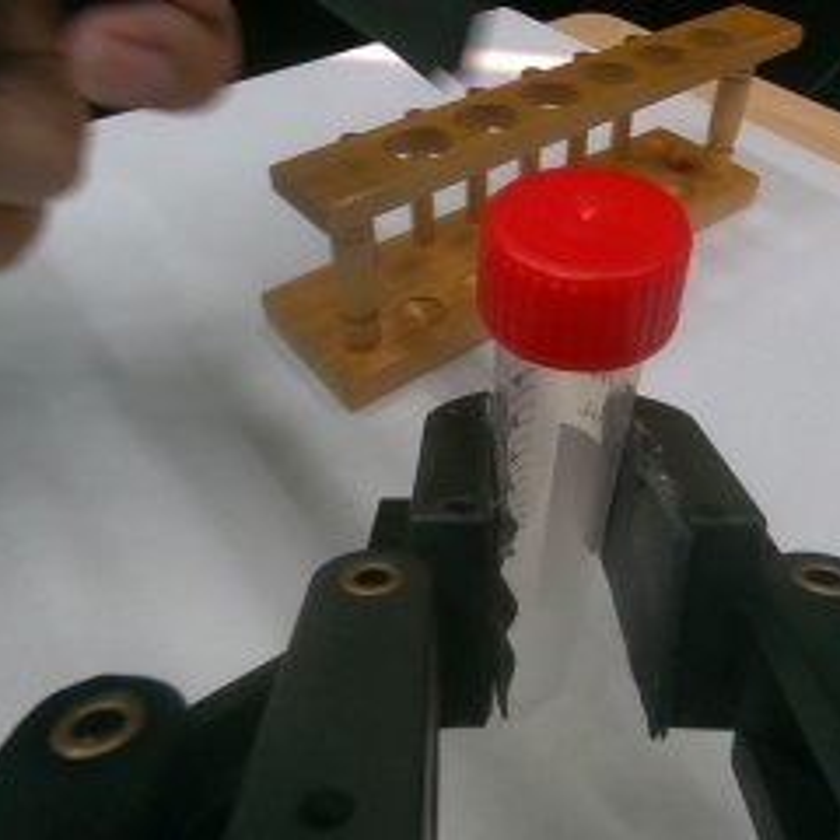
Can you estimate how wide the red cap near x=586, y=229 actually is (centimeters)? 1.6 cm
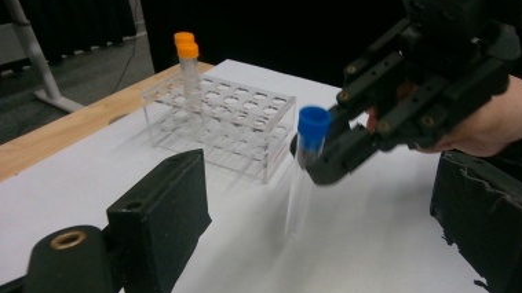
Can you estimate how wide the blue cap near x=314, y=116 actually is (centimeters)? 1.6 cm
